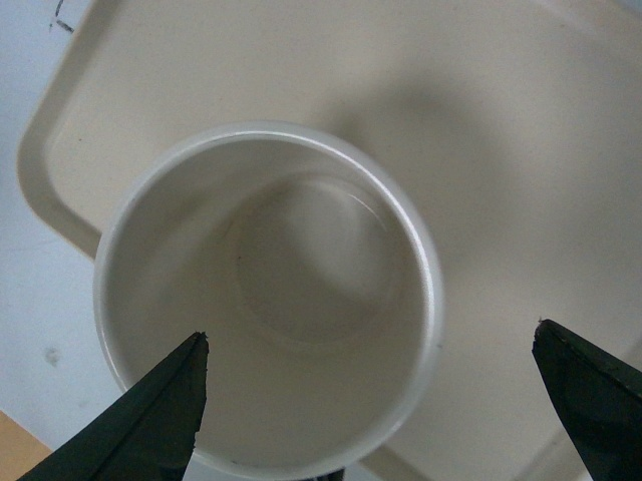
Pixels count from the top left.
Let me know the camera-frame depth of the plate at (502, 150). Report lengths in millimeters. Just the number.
173
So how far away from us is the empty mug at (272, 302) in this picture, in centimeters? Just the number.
19.1
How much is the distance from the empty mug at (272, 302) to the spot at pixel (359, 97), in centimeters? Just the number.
10.2
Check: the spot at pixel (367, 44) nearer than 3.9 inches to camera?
no
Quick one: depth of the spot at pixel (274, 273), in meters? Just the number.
0.189
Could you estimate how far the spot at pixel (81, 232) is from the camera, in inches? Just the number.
8.0
